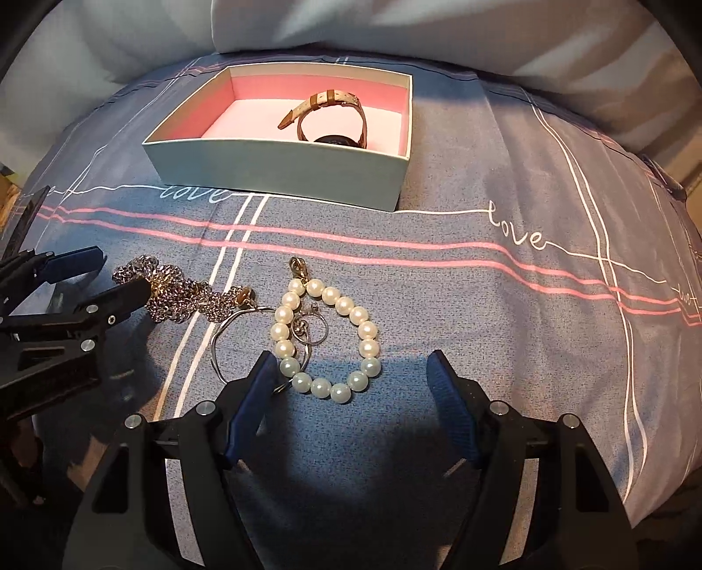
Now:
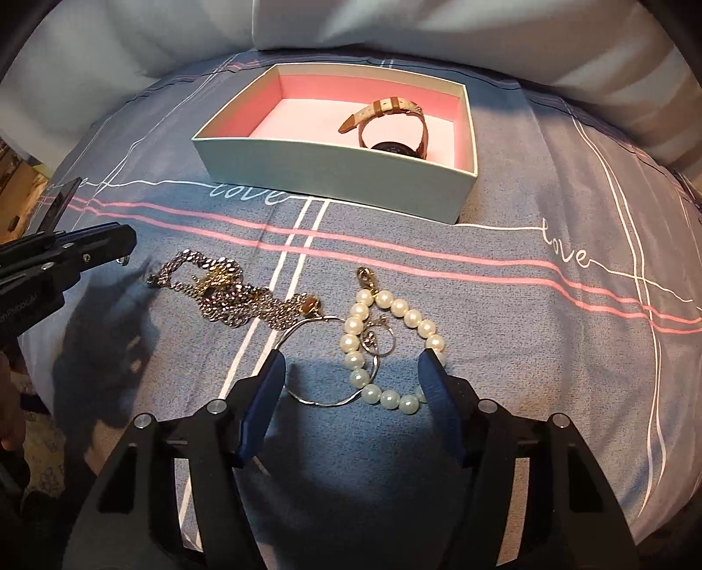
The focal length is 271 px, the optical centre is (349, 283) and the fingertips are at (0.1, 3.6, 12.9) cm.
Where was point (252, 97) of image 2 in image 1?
[204, 100]
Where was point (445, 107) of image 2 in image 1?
[391, 98]
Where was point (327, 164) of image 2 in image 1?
[266, 160]
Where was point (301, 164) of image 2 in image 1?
[242, 161]
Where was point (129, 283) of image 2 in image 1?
[87, 286]
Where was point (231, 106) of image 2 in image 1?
[182, 109]
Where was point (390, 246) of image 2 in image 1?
[324, 236]
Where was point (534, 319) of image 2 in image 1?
[477, 302]
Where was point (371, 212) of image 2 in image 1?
[308, 204]
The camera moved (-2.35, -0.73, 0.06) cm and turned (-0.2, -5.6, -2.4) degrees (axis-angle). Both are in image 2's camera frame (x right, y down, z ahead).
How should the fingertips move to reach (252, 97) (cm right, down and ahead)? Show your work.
Same point in image 1: (204, 100)
Lens distortion: too large to triangulate
Depth by eye ≈ 20.5 cm
Right of the camera ≈ -9.4 cm
Down from the camera ≈ -18.1 cm
Offset = (right, down, depth) − fingertips = (-9.4, -18.1, 20.5) − (0.1, 3.6, 12.9) = (-9.5, -21.7, 7.6) cm
Is that point where the fingertips would close? no
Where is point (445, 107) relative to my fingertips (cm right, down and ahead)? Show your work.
Same point in image 1: (391, 98)
Lens distortion: too large to triangulate
Depth by eye ≈ 22.3 cm
Right of the camera ≈ 9.9 cm
Down from the camera ≈ -18.2 cm
Offset = (right, down, depth) − fingertips = (9.9, -18.2, 22.3) − (0.1, 3.6, 12.9) = (9.8, -21.8, 9.4) cm
Is that point where the fingertips would close? no
